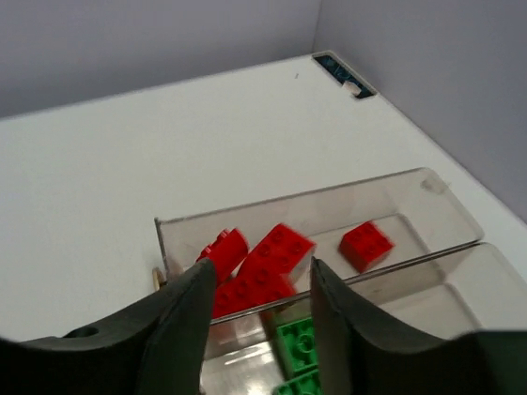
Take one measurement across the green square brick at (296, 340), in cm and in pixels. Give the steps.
Real span ≈ 3.4 cm
Endpoints: (292, 322), (304, 372)
Apparent span = √((304 − 292)² + (372 − 322)²) = 51 px
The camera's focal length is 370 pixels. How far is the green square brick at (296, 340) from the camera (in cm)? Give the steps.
Distance from the camera = focal length × real span ÷ apparent span = 370 × 3.4 ÷ 51 = 24.7 cm
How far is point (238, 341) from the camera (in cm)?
24.8
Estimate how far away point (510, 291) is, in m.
0.26
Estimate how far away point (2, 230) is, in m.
0.30
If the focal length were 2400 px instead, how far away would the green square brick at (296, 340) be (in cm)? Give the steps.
Distance from the camera = focal length × real span ÷ apparent span = 2400 × 3.4 ÷ 51 = 160.0 cm
